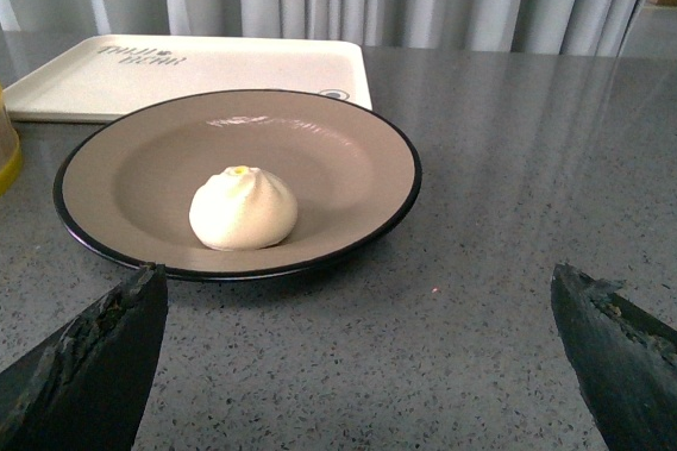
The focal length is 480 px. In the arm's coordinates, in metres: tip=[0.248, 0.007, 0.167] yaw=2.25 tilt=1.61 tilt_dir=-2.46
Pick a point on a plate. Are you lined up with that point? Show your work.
Plate: at (126, 186)
Spot straight below the gripper: below the image
Gap right in the image ≈ -0.134 m
Gap up in the image ≈ 0.194 m
Image right, in the arm's axes = (cos(yaw), sin(yaw)) = (cos(2.25), sin(2.25)) = (-0.628, 0.778)
Image up, in the arm's axes = (-sin(yaw), cos(yaw)) = (-0.778, -0.628)
Move = gap right * image right + gap up * image up = -0.134 * (-0.628, 0.778) + 0.194 * (-0.778, -0.628) = (-0.067, -0.226) m
Target = tip + move = (0.248, 0.007) + (-0.067, -0.226) = (0.181, -0.219) m
Length of the move = sqrt((-0.067)^2 + (-0.226)^2) = 0.236 m
Lined up (within 0.02 m)? 0.236 >= 0.02, so no
